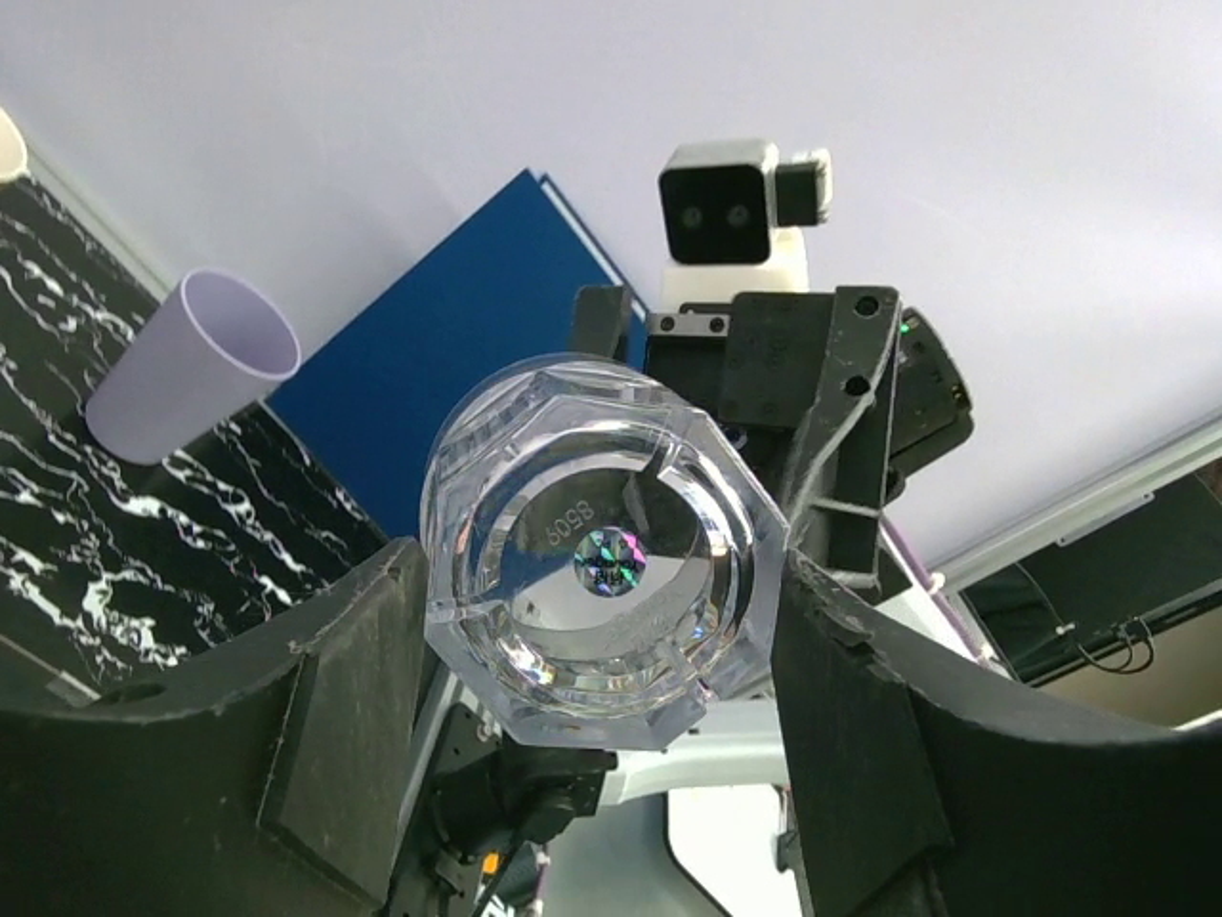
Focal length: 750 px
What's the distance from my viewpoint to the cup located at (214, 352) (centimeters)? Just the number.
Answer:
44.7
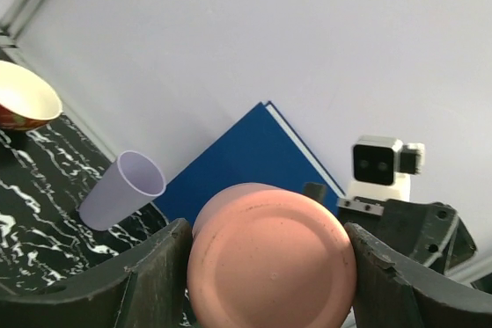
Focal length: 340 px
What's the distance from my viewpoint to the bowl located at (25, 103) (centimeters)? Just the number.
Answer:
53.4
